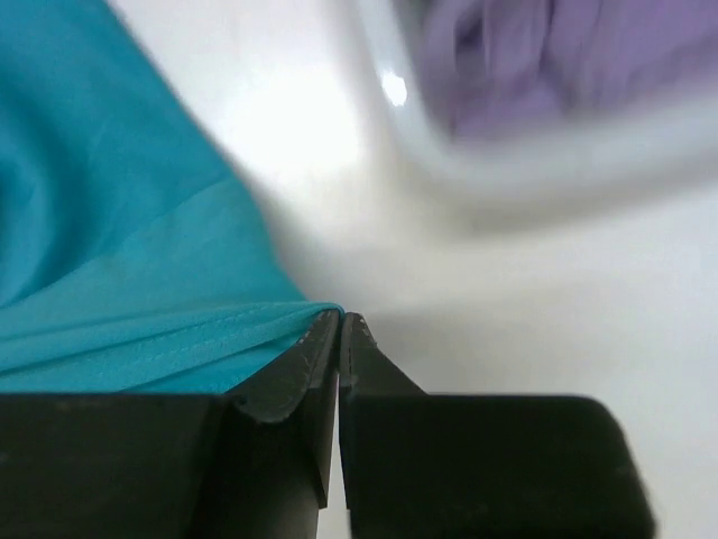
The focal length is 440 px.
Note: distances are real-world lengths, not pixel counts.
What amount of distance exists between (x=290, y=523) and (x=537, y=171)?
0.243 metres

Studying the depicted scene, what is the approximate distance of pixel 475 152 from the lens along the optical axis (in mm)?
259

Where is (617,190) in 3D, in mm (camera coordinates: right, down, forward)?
(154, -51, 260)

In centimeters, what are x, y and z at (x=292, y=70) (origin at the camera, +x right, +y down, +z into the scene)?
(-3.9, -12.0, 25.5)

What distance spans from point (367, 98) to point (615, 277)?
0.607ft

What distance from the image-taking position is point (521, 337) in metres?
0.273

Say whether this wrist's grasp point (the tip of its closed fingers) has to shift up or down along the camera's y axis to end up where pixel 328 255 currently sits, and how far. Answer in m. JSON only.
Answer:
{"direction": "up", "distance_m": 0.029}

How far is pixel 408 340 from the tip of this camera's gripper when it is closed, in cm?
13.3

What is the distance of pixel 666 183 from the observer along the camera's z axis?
0.259 m

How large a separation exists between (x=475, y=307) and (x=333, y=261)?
0.092m

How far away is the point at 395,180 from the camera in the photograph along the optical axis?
262mm

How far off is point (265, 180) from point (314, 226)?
40 mm

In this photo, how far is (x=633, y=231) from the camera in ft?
0.862

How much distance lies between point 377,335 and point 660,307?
176 millimetres

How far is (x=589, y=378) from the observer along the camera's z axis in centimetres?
27.5

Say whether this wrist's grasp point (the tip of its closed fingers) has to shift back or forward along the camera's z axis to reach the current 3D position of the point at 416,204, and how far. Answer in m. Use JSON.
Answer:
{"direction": "forward", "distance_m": 0.114}

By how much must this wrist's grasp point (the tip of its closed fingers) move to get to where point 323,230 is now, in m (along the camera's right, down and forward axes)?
(-0.015, -0.044, 0.118)

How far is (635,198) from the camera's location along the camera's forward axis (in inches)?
10.24

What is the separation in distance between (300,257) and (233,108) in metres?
0.096

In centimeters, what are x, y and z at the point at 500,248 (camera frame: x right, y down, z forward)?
(8.6, -1.7, 26.6)

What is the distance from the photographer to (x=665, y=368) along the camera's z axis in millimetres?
273

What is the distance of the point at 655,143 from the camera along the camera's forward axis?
256 mm
